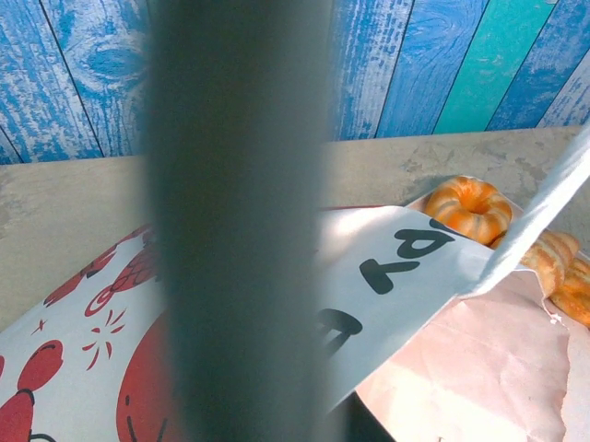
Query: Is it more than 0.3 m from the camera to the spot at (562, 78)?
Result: Yes.
